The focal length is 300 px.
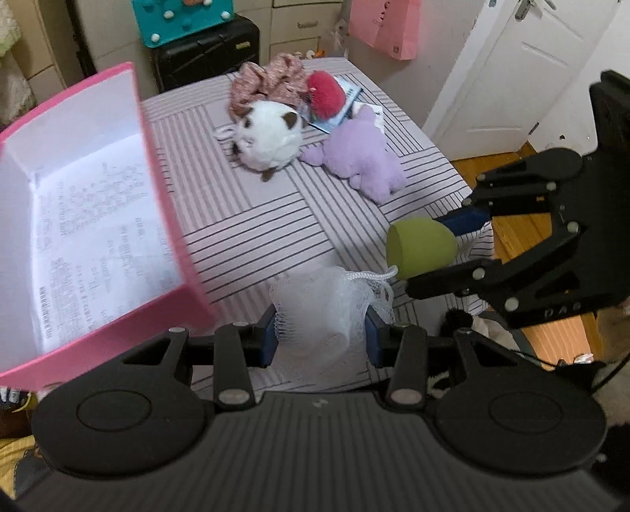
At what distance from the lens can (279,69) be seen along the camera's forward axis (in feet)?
0.960

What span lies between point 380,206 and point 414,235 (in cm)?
15.8

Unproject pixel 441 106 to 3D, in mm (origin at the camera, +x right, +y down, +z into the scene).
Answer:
(434, -479, 886)

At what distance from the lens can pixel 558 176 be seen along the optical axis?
138 mm

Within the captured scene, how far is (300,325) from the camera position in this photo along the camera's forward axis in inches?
4.81

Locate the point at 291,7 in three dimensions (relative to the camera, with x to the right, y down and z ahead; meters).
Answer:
(-0.102, -0.936, 0.885)

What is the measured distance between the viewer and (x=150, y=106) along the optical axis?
0.340 meters

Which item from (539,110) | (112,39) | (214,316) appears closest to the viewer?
(214,316)

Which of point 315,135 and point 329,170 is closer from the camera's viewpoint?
point 329,170

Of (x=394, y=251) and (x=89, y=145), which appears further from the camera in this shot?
(x=89, y=145)

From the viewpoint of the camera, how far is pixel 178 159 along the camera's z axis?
0.306 meters

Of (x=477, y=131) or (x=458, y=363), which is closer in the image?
(x=458, y=363)

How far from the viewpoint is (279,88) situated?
1.005 feet

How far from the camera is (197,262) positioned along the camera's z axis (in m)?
0.258

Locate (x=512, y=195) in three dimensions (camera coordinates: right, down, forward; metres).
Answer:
(0.125, -0.030, 0.156)

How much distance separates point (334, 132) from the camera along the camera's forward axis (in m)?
0.309

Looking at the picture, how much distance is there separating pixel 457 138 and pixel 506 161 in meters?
0.552

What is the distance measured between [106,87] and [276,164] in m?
0.225

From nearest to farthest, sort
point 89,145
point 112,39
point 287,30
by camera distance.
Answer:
point 89,145, point 112,39, point 287,30

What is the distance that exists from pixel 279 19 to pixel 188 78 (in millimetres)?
492

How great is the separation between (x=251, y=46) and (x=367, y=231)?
2.689 feet

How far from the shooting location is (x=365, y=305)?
0.139m

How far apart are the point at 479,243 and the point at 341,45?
1124 mm
